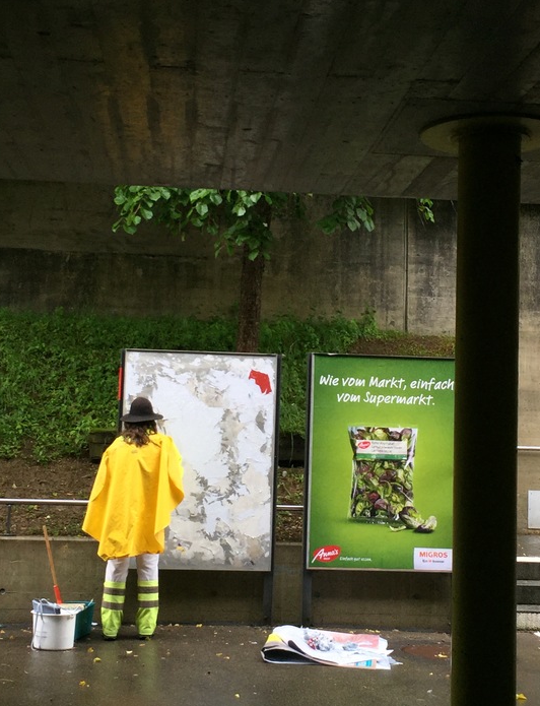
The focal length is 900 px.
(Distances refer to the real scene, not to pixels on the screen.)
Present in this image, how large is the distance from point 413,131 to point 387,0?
59.1 inches

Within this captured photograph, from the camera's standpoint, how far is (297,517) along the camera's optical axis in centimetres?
933

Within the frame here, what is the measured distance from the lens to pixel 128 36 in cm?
346

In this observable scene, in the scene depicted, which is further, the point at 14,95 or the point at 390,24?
the point at 14,95

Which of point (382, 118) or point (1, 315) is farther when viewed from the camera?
point (1, 315)

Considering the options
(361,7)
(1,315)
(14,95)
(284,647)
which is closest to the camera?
(361,7)

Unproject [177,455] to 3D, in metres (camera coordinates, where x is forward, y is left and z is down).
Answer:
(7.61, 0.79, 0.87)

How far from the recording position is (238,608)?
26.1 ft

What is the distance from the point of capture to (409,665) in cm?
682

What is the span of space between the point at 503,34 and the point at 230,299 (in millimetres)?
10305

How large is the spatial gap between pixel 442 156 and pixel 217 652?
4222 millimetres

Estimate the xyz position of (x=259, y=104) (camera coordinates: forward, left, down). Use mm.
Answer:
(4169, 49, -1155)

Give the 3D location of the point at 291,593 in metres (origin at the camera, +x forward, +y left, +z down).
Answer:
(8.01, -0.20, 2.16)

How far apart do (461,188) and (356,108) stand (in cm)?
69

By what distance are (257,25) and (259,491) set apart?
523 cm

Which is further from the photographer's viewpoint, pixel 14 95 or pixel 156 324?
pixel 156 324

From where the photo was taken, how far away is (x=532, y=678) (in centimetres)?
663

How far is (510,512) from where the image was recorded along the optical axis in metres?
4.20

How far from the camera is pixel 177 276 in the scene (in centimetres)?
1340

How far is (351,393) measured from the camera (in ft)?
26.3

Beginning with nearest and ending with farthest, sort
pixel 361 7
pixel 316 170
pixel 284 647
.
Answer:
pixel 361 7, pixel 316 170, pixel 284 647

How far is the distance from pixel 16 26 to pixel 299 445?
7.90 meters

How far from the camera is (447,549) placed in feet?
26.1
